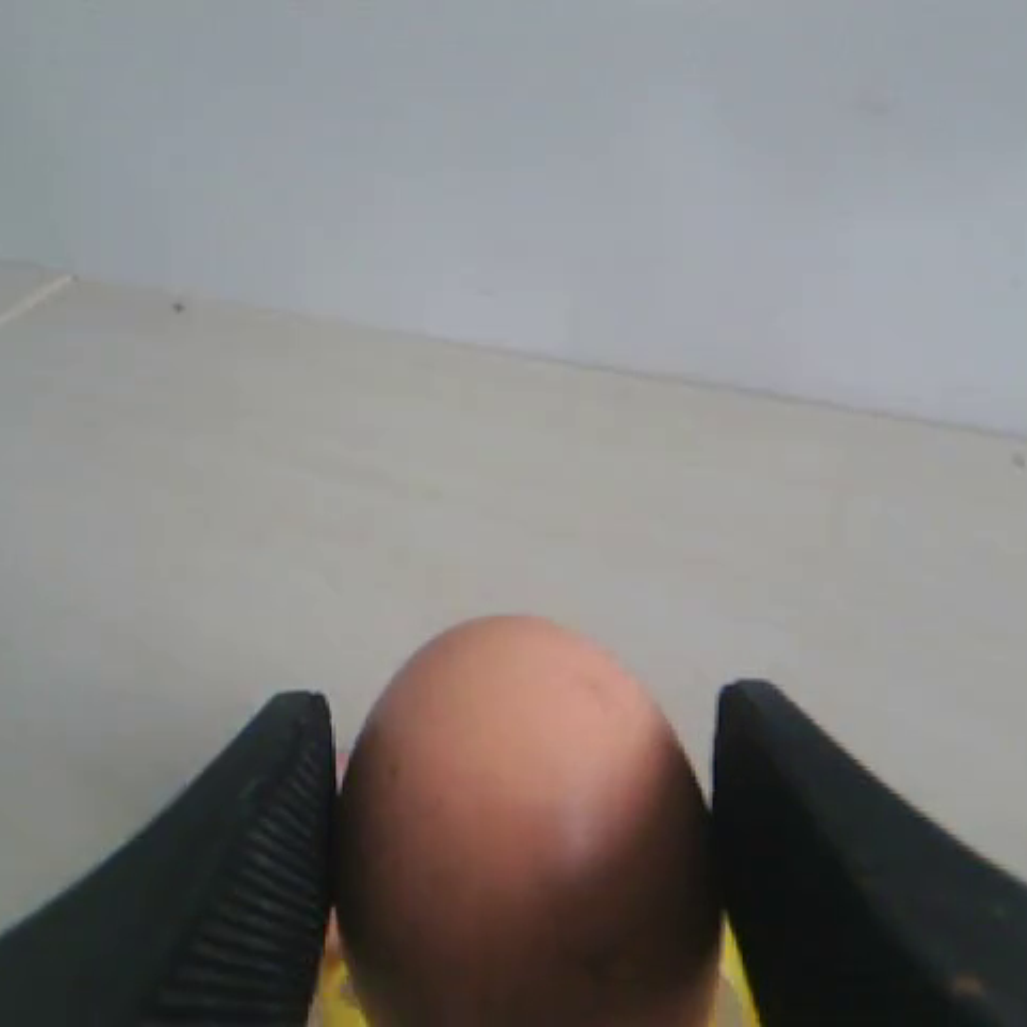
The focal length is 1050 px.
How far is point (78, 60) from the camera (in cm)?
53.7
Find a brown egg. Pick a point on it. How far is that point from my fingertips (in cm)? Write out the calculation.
Where the fingertips would meet: pixel (521, 767), depth ~ 12.0 cm
Brown egg: pixel (527, 882), depth ~ 9.8 cm
Ahead = object depth - fingertip depth = 9.8 - 12.0 = -2.2 cm
Right of the fingertips ~ 0.0 cm
Down from the fingertips ~ 0.4 cm
Total distance = sqrt(ahead**2 + right**2 + down**2) = sqrt((-2.2)**2 + 0.0**2 + 0.4**2) = 2.2 cm
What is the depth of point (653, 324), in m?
0.436
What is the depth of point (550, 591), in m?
0.363
